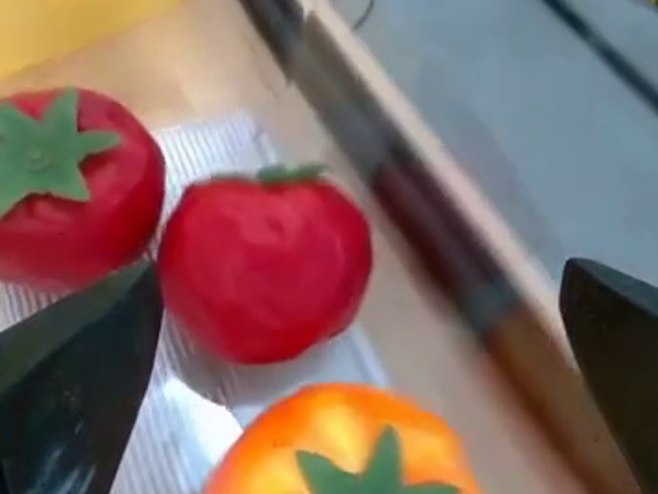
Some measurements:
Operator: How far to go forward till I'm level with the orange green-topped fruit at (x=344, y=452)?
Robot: 0.019 meters.
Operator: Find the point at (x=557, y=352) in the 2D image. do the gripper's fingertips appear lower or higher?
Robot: Higher.
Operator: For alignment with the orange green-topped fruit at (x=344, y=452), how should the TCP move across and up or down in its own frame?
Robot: Left by 0.001 meters / down by 0.057 meters.
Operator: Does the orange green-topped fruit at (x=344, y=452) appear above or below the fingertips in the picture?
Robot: Below.
